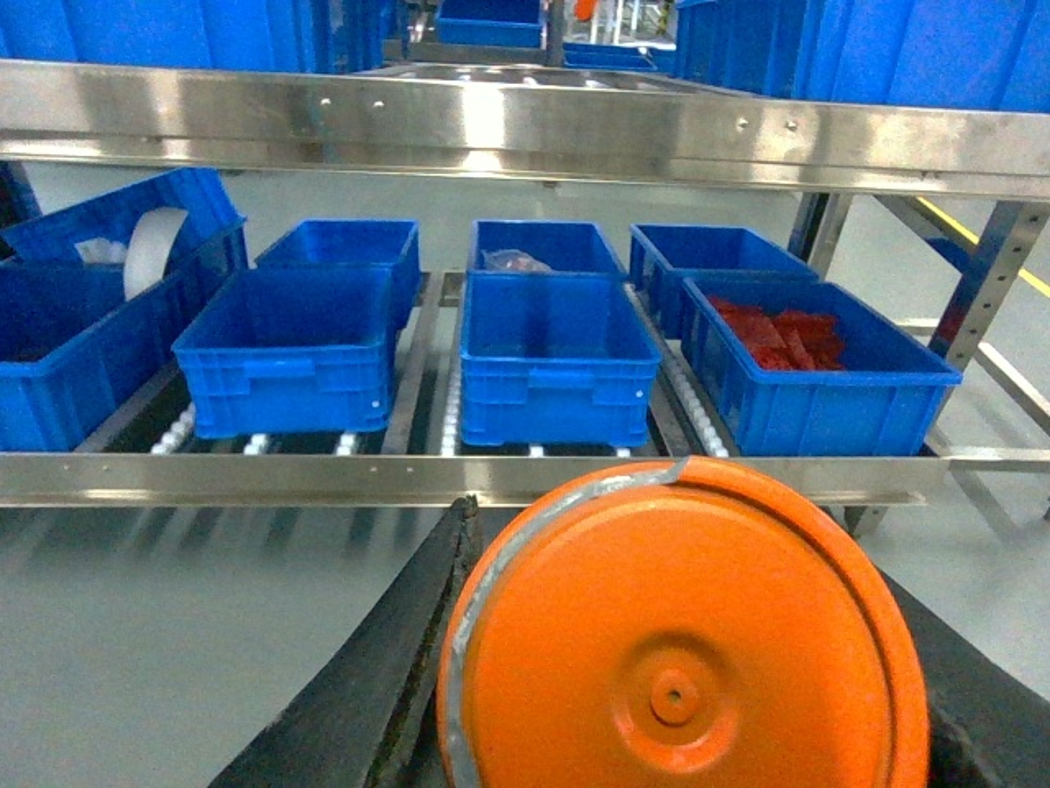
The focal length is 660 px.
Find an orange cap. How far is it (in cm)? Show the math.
Location: (680, 649)
Endpoints: (450, 622), (904, 622)
Span in the image = 904 − 450 = 454 px
Physical span ≈ 4.5 cm
Depth = focal length × physical span / span in the image = 660 × 4.5 / 454 = 6.5 cm
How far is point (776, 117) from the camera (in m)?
0.752
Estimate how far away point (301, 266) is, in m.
1.380
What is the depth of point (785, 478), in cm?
110.4
